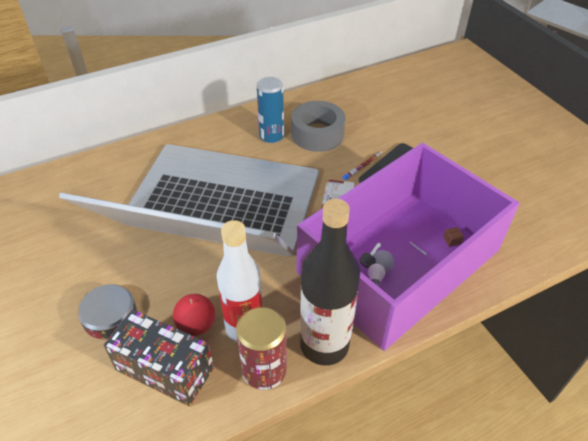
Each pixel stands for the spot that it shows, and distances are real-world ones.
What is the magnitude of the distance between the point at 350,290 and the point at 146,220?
369 millimetres

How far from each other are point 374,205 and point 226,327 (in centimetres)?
34.0

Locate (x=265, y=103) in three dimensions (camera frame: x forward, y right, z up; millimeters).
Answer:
(1092, -56, 231)

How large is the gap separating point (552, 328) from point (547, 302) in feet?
0.260

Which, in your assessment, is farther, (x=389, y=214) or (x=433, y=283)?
(x=389, y=214)

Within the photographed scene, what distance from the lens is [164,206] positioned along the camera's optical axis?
103.0 centimetres

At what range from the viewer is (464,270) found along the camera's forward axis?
2.923 feet

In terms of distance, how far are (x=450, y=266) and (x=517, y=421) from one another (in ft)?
3.471

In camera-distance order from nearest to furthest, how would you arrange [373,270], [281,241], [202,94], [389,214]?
[281,241] → [373,270] → [389,214] → [202,94]

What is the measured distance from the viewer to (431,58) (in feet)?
4.581

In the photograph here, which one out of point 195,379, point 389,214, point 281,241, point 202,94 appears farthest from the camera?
point 202,94

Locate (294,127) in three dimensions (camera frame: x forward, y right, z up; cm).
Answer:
(114.6, 0.1, 19.2)

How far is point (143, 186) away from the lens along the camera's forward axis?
106.6cm

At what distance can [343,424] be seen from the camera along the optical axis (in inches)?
64.12

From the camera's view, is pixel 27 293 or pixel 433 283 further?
pixel 27 293

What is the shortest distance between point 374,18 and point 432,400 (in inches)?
43.76

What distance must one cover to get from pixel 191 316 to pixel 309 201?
33.5cm

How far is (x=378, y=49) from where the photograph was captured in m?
1.402

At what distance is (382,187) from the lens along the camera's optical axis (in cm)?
96.4

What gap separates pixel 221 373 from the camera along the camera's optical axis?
0.817m

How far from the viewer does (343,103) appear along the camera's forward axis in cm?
126.8

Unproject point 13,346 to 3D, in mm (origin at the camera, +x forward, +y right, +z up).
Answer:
(846, -428, -193)

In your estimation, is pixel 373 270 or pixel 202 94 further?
pixel 202 94
